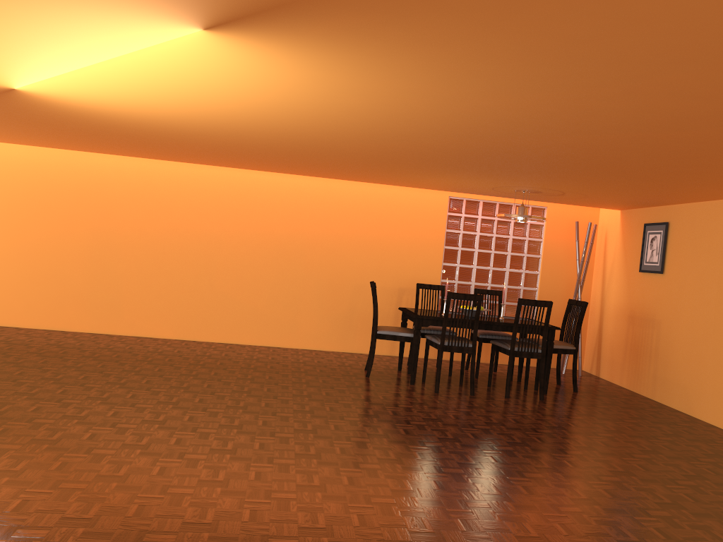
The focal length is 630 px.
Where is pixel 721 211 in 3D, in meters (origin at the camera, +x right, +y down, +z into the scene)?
(2.78, -0.46, 4.84)

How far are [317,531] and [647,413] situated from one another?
3.55 metres

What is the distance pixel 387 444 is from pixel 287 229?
3334mm

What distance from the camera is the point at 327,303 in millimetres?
6427

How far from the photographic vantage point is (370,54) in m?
2.14

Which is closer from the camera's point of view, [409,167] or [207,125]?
[207,125]

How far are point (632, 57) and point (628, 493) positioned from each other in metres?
2.11

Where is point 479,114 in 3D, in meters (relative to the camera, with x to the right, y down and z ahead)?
(0.53, -0.71, 2.84)

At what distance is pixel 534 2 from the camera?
1.59 m

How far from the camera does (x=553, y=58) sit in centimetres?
199

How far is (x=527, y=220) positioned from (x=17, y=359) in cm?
432

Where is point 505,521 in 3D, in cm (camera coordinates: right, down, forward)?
(59, 103, 257)

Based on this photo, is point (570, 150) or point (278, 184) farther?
point (278, 184)

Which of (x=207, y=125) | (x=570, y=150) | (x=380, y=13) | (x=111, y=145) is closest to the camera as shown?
(x=380, y=13)

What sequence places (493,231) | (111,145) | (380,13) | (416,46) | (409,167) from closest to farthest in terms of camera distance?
(380,13) < (416,46) < (409,167) < (111,145) < (493,231)

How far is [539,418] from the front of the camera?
4385mm

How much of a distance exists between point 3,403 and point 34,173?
3221mm

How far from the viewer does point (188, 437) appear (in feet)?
10.7

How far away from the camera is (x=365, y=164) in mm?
4802

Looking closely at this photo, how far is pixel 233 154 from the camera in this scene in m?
4.96

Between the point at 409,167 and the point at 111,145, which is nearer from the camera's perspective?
the point at 409,167

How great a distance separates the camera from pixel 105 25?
2089 millimetres

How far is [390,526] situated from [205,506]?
0.72m
